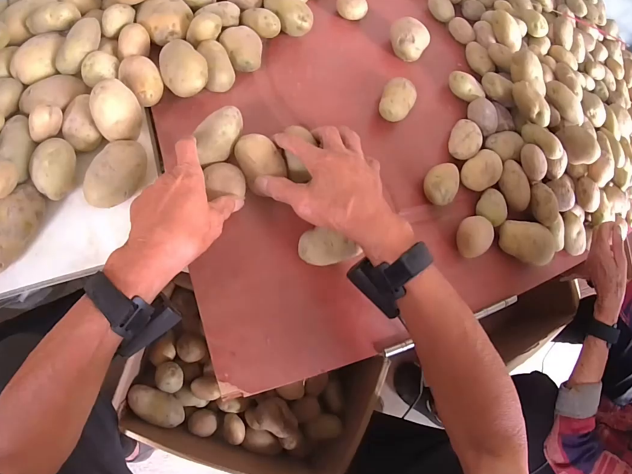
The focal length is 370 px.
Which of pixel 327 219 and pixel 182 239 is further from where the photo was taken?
pixel 327 219

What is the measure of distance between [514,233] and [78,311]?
0.553m

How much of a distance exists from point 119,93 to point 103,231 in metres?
0.171

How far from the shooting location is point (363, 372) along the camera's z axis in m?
0.635

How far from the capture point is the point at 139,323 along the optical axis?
268 millimetres

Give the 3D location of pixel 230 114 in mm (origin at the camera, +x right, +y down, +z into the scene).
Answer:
(-90, -140, 397)

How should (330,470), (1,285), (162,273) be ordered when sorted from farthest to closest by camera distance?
(330,470) → (1,285) → (162,273)

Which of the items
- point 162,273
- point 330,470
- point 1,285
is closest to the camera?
point 162,273

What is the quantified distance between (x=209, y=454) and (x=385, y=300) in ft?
1.340

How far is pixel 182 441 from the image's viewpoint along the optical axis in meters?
0.524

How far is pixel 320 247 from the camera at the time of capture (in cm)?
41.0

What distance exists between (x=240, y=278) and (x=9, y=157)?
13.08 inches

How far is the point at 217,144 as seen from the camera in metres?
0.395

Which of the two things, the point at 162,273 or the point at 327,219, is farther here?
the point at 327,219

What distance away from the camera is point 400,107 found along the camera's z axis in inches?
19.62

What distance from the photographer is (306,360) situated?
41.1 centimetres

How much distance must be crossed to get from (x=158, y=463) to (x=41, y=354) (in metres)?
0.619

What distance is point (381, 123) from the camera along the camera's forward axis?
0.512 metres

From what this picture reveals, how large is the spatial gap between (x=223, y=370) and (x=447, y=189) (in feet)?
1.205

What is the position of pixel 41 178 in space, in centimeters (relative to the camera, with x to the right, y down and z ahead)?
(-30.5, -7.8, 33.5)

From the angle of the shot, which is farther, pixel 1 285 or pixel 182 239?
pixel 1 285

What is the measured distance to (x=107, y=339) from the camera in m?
0.251

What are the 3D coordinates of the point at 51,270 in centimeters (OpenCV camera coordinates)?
(-31.7, 3.5, 36.4)
